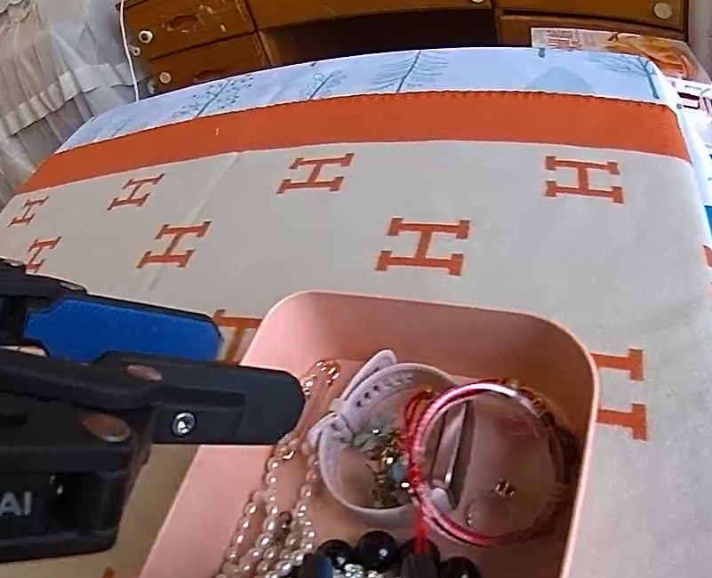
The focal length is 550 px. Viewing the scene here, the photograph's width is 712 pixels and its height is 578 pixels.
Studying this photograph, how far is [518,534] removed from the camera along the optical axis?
0.164 meters

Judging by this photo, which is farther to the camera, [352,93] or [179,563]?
[352,93]

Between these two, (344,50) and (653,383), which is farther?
(344,50)

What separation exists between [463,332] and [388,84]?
325mm

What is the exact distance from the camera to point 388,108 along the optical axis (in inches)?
16.51

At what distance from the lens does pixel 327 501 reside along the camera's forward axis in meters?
0.198

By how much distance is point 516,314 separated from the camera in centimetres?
18.8

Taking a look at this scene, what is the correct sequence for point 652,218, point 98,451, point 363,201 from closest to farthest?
point 98,451
point 652,218
point 363,201

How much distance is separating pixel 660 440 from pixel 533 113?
10.41 inches

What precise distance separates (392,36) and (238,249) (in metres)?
0.871

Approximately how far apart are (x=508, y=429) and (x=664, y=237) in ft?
0.487

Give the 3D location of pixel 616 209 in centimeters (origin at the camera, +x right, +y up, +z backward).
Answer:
(14.4, 5.2, -28.2)

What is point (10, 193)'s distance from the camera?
1565 mm

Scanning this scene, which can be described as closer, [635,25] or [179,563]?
[179,563]

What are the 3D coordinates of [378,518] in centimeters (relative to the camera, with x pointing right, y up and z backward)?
(0.8, -7.8, -17.5)

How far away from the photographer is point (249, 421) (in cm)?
11.4

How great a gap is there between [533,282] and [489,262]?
0.027 m

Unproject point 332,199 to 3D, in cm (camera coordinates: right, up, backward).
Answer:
(-1.5, 5.8, -34.7)

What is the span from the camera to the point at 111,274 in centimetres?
36.4

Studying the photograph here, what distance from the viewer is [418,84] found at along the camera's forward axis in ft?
1.460

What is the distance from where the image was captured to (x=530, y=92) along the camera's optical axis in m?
0.393

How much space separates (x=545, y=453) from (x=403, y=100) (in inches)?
12.61

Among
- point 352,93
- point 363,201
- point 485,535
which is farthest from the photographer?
point 352,93
